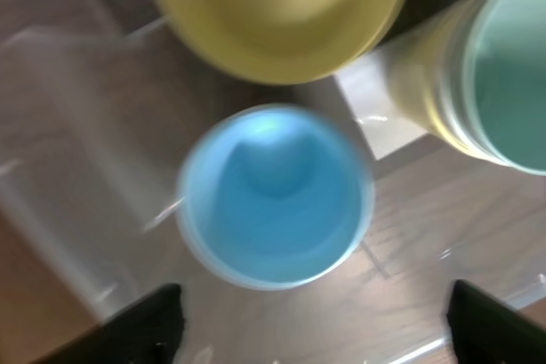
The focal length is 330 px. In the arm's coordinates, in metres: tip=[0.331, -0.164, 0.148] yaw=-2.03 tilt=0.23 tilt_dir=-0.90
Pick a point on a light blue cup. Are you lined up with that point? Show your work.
Light blue cup: pixel (276, 185)
Going straight down, the gripper lands at: (286, 181)
Gap right in the picture ≈ -0.007 m
Gap up in the picture ≈ -0.004 m
Picture right, in the arm's axes = (cos(yaw), sin(yaw)) = (cos(-2.03), sin(-2.03)) = (-0.443, -0.896)
Picture up, in the arm's axes = (-sin(yaw), cos(yaw)) = (0.896, -0.443)
Move = gap right × picture right + gap up × picture up = -0.007 × (-0.443, -0.896) + (-0.004) × (0.896, -0.443) = (0.000, 0.008) m
Target = tip + move = (0.331, -0.164) + (0.000, 0.008) = (0.331, -0.156) m
Distance to move = √(0.000² + 0.008²) = 0.008 m
Lined up (within 0.02 m)? 0.008 < 0.02, so yes
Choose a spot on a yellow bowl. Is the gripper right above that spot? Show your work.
Yellow bowl: pixel (280, 41)
Going straight down, the gripper lands at: (286, 181)
Gap right in the picture ≈ -0.004 m
Gap up in the picture ≈ 0.089 m
Picture right, in the arm's axes = (cos(yaw), sin(yaw)) = (cos(-2.03), sin(-2.03)) = (-0.443, -0.896)
Picture up, in the arm's axes = (-sin(yaw), cos(yaw)) = (0.896, -0.443)
Move = gap right × picture right + gap up × picture up = -0.004 × (-0.443, -0.896) + 0.089 × (0.896, -0.443) = (0.082, -0.036) m
Target = tip + move = (0.331, -0.164) + (0.082, -0.036) = (0.413, -0.200) m
Distance to move = √(0.082² + (-0.036)²) = 0.090 m
Lined up (within 0.02 m)? 0.090 ≥ 0.02, so no
